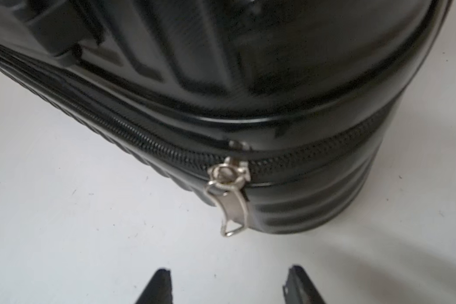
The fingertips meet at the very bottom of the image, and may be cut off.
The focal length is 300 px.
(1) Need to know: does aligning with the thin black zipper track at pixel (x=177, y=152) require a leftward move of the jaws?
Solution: yes
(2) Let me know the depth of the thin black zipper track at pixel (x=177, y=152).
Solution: 11.6cm
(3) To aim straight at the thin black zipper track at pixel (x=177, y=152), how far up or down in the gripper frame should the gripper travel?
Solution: up 2.5cm
